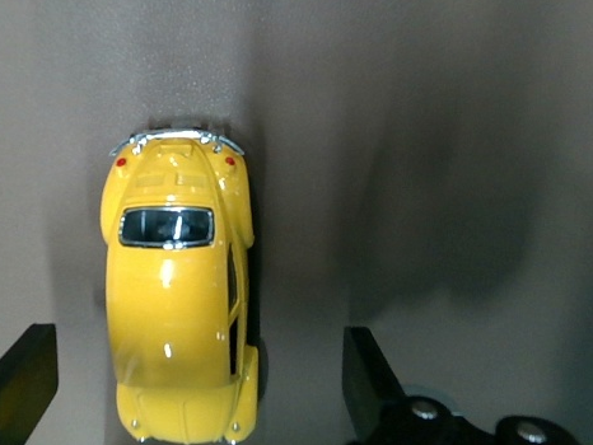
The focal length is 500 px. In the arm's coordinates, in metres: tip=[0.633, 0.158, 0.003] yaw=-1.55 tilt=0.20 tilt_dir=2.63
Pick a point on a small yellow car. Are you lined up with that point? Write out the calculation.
Small yellow car: pixel (176, 207)
Spot straight below the gripper: (202, 336)
Gap right in the image ≈ -0.001 m
Gap up in the image ≈ 0.055 m
Image right, in the arm's axes = (cos(yaw), sin(yaw)) = (cos(-1.55), sin(-1.55)) = (0.021, -1.000)
Image up, in the arm's axes = (-sin(yaw), cos(yaw)) = (1.000, 0.021)
Move = gap right * image right + gap up * image up = -0.001 * (0.021, -1.000) + 0.055 * (1.000, 0.021) = (0.055, 0.002) m
New position = tip + move = (0.633, 0.158) + (0.055, 0.002) = (0.688, 0.160) m
Distance to move = sqrt(0.055^2 + 0.002^2) = 0.055 m
Lined up (within 0.02 m)? 0.055 >= 0.02, so no
